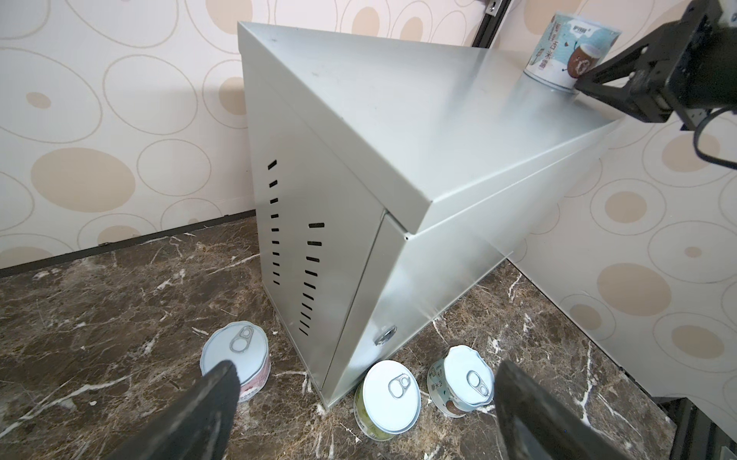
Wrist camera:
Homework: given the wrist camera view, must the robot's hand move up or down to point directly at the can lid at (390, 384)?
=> down
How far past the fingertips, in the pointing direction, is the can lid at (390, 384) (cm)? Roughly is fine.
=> 15
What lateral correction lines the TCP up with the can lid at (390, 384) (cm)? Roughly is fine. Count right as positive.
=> +3
